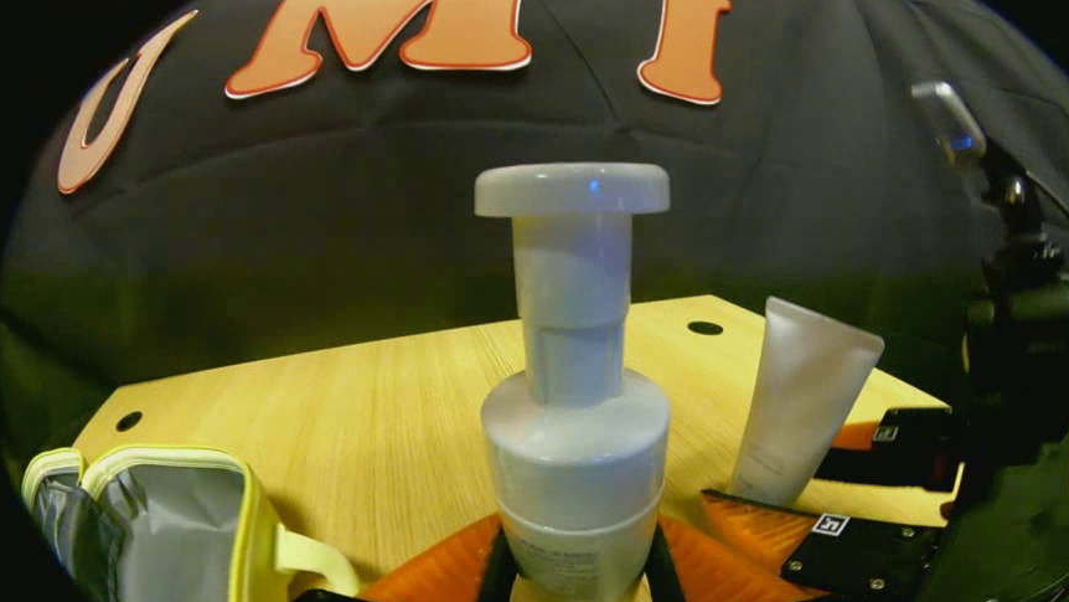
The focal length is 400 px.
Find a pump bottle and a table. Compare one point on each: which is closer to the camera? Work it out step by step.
Pump bottle: at (576, 444), depth ≈ 8.1 cm
Table: at (373, 421), depth ≈ 36.6 cm
Depths: 8.1 < 36.6
Closer to the camera: pump bottle
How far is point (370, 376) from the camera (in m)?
0.446
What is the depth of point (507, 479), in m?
0.089
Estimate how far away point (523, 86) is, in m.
0.399
